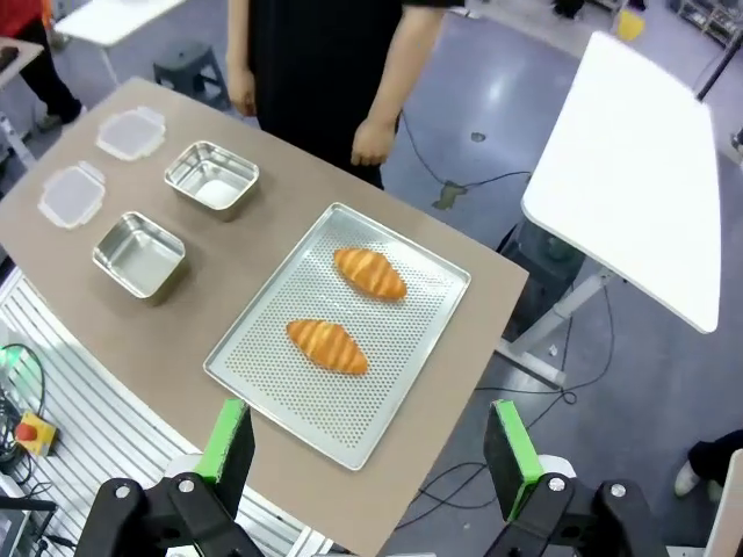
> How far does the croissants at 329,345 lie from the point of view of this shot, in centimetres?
65.1 cm.
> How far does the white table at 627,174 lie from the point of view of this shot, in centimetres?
96.0 cm.
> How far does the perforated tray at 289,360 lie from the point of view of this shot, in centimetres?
68.1 cm.
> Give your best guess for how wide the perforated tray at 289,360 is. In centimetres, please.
30.9 cm.
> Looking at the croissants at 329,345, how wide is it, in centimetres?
7.4 cm.
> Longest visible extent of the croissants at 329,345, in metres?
0.124 m.
